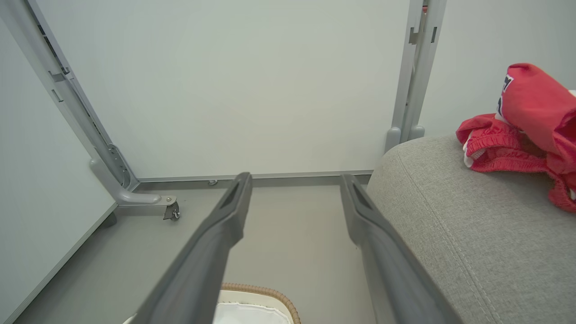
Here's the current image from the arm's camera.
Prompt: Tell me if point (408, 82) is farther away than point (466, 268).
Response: Yes.

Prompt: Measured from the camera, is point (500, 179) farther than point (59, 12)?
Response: No.

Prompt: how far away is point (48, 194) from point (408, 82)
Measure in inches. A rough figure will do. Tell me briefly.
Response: It comes to 38 in.

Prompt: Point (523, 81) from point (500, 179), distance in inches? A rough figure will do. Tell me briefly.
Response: That's roughly 5 in.

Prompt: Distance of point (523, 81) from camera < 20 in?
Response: Yes.

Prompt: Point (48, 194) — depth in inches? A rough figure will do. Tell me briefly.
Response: Its depth is about 20 in.

